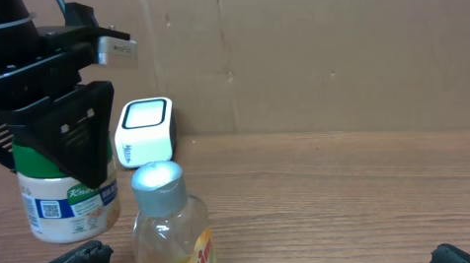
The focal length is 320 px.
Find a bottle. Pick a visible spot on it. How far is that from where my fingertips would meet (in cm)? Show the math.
Where the fingertips would meet: pixel (276, 258), depth ≈ 9.5 cm
Bottle: pixel (174, 250), depth ≈ 20.2 cm
Forward = object depth − fingertip depth = 20.2 − 9.5 = 10.7 cm
Right of the fingertips ≈ -6.5 cm
Down from the fingertips ≈ 3.5 cm
Distance = √(forward² + right² + down²) = √(10.7² + (-6.5)² + 3.5²) = 13.0 cm
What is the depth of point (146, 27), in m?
0.589
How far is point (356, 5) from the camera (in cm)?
53.2
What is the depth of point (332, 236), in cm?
36.7
